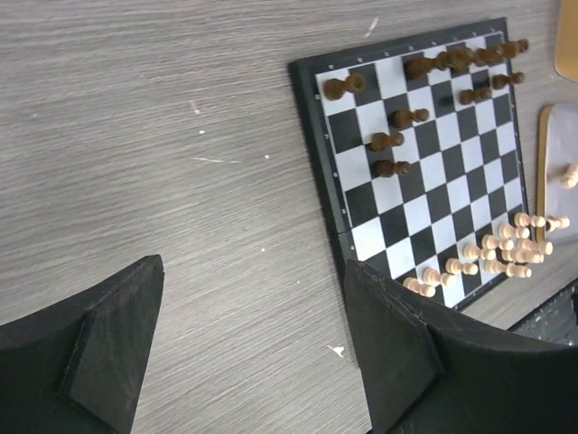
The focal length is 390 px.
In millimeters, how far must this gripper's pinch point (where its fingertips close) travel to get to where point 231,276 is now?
154

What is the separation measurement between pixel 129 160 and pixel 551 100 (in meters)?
0.532

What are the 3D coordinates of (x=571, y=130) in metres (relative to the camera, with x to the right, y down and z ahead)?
(0.381, -0.117, 0.555)

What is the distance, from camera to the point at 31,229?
222 millimetres

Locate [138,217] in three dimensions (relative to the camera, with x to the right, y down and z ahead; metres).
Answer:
(-0.102, 0.000, 0.256)

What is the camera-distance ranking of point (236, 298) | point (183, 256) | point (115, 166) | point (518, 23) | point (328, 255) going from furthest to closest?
point (518, 23) > point (328, 255) > point (236, 298) > point (183, 256) > point (115, 166)

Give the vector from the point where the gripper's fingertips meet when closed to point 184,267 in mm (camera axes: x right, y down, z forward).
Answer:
(-61, 18, 128)

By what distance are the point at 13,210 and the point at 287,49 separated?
8.90 inches

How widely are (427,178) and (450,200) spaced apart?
1.59 inches

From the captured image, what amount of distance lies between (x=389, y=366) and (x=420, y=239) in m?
0.301

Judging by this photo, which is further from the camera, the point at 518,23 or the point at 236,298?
the point at 518,23

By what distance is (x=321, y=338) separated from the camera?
0.349 meters

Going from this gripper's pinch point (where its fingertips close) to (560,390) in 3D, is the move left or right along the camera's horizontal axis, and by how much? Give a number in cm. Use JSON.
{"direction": "right", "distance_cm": 4.8}

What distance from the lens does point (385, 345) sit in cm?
10.6

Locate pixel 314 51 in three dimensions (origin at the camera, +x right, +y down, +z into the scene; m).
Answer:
(0.021, -0.137, 0.324)

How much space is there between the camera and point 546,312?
0.562m

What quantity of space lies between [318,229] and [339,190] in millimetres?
38

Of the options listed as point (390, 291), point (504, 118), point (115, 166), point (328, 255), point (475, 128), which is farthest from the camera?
point (504, 118)

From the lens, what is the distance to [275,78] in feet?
1.001

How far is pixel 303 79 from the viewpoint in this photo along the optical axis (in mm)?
301

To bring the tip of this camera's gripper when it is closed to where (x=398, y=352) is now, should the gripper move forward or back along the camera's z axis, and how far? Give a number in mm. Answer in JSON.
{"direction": "back", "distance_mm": 53}

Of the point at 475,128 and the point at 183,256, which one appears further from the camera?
the point at 475,128

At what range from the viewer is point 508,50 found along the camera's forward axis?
1.328 ft

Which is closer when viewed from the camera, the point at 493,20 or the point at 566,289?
the point at 493,20

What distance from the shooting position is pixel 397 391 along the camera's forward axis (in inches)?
3.79

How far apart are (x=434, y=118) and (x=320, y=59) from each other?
140mm

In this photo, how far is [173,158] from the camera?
0.875 feet
